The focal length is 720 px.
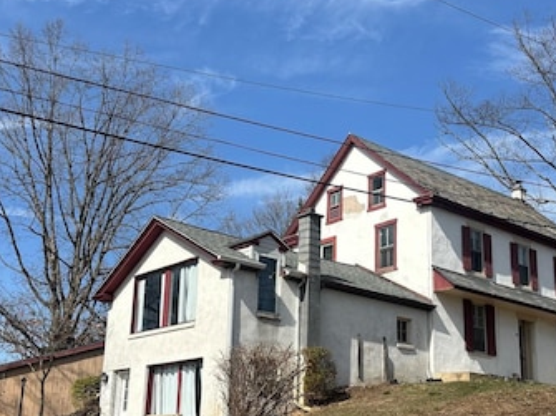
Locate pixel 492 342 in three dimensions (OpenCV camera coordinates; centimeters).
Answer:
(790, 497, 2616)

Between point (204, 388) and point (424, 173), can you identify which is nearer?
point (204, 388)

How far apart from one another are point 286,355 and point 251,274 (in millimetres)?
5544

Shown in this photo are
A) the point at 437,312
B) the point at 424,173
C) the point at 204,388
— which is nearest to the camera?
the point at 204,388

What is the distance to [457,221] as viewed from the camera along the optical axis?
2662 centimetres

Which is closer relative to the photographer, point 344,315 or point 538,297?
point 344,315

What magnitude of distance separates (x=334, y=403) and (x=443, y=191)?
11131 mm

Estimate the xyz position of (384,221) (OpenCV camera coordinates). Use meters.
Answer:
(4.03, 0.53, 27.27)

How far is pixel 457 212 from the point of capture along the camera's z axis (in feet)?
87.3

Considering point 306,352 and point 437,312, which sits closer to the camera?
point 306,352

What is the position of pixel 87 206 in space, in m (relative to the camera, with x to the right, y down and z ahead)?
(-9.26, -0.03, 35.25)

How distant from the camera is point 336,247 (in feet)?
94.3

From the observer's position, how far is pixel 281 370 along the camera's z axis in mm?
14901

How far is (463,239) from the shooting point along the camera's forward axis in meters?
26.7

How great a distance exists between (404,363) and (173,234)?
8627 millimetres

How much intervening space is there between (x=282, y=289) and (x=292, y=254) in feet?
4.31

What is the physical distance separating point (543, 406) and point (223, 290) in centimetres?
899

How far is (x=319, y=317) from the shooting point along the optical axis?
21.2m

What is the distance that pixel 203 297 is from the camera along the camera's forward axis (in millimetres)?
20822

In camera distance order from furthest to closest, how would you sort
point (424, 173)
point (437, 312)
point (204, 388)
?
point (424, 173), point (437, 312), point (204, 388)

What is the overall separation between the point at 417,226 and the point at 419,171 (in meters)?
3.75

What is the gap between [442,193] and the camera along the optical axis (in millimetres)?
27153

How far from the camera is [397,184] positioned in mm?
27138
